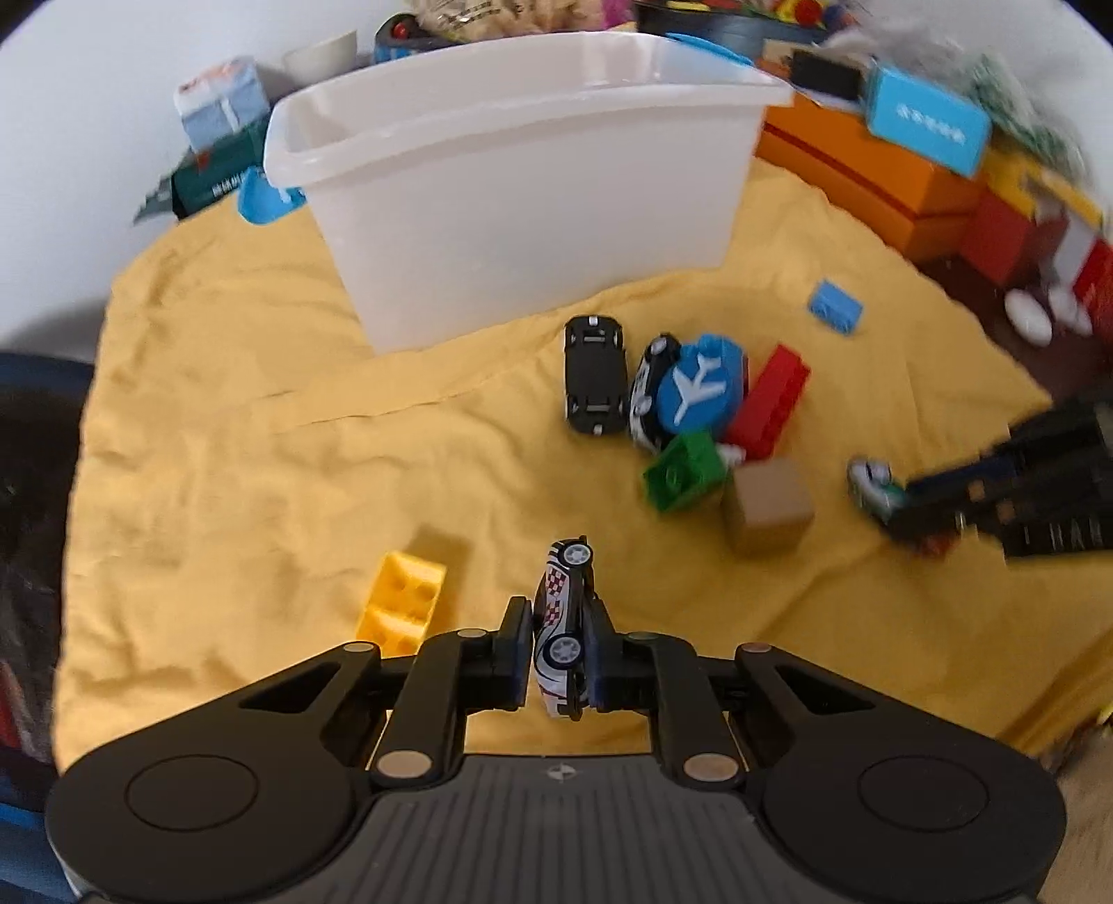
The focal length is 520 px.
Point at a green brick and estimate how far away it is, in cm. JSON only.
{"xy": [686, 469], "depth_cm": 20.3}
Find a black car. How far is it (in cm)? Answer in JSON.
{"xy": [595, 375], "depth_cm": 24.3}
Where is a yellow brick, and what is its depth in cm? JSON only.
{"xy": [403, 605], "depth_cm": 18.4}
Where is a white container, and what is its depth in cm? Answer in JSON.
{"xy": [528, 174], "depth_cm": 20.5}
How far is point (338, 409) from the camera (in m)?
0.250
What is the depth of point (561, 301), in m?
0.283
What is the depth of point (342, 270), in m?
0.218
